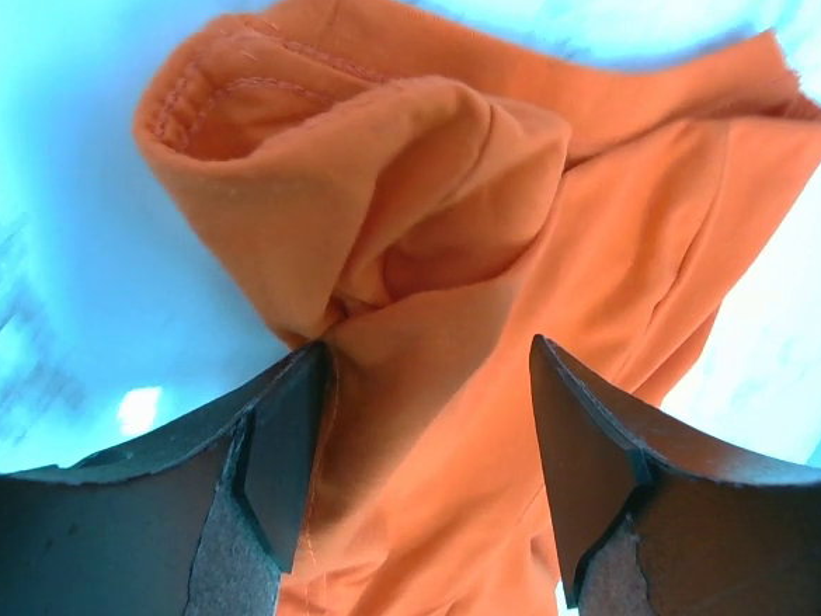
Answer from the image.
**Question:** Which way is the orange shirt at <437, 181> from the fingertips, left or right, and how far, in centimetres?
**Answer:** right 0.3cm

**Question:** remaining end effector advance to the orange shirt at <437, 181>?
1) 4.2cm
2) 2.0cm
**Answer:** 2) 2.0cm

